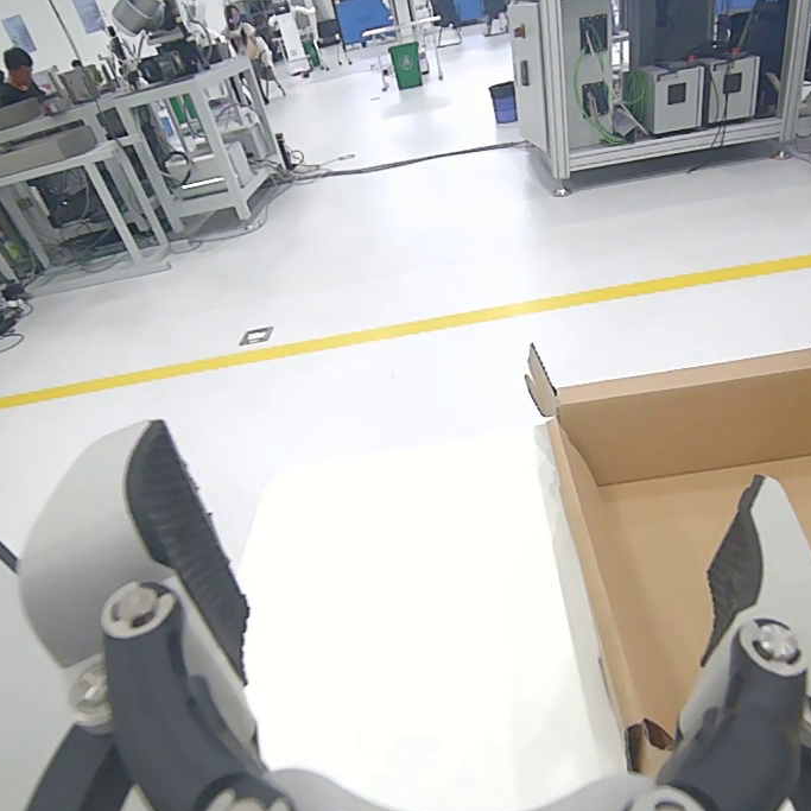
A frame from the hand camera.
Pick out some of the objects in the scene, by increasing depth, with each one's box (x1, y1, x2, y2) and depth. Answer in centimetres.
1. white desk: [100, 57, 277, 233], 351.6 cm
2. blue trash bin: [489, 82, 518, 125], 422.3 cm
3. green trash bin: [388, 42, 423, 90], 577.8 cm

